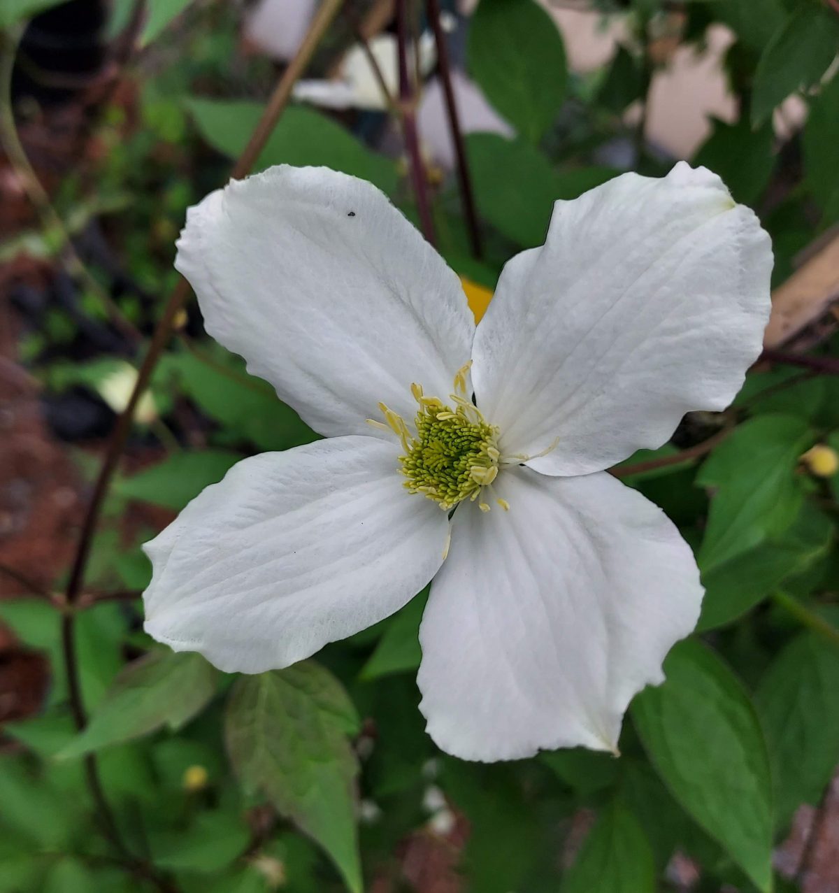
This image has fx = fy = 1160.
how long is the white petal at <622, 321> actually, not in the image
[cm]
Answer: around 3.4 cm
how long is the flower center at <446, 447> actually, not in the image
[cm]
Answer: around 1.7 cm
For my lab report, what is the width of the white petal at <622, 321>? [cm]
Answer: I'd say 2.4 cm.
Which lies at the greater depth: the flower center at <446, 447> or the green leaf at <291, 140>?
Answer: The farther one is the green leaf.
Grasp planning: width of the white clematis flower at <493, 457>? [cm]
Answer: My estimate is 7.5 cm.
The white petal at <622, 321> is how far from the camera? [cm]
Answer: About 11.7 cm.
